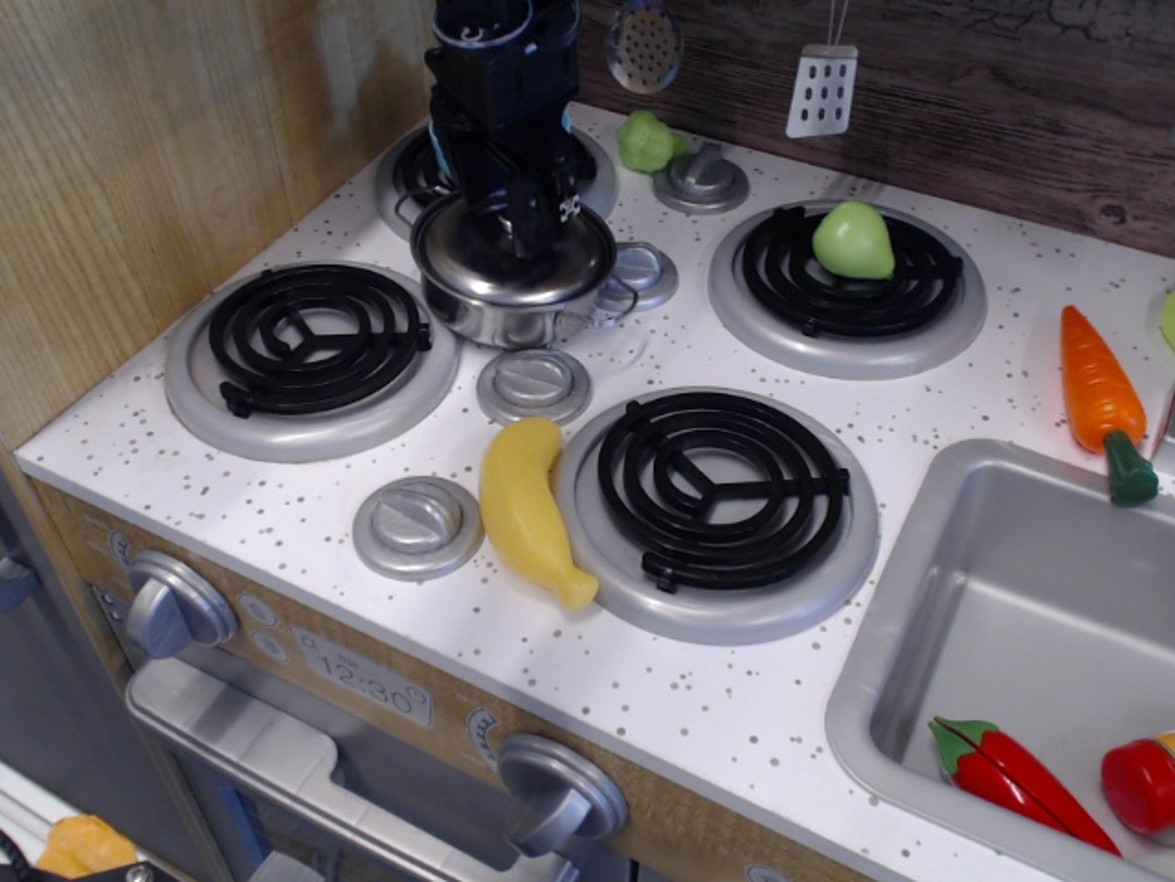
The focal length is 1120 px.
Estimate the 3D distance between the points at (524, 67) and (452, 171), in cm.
8.7
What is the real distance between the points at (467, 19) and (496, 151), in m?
0.071
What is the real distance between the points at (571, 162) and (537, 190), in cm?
2.2
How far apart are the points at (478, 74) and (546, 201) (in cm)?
5.9
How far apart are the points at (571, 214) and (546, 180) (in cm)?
1.8
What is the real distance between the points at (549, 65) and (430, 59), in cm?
6.7
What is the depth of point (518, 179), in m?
0.472
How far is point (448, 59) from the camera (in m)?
0.495
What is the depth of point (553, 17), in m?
0.443
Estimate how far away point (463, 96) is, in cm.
47.1
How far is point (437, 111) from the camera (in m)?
0.500
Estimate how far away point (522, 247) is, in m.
0.505
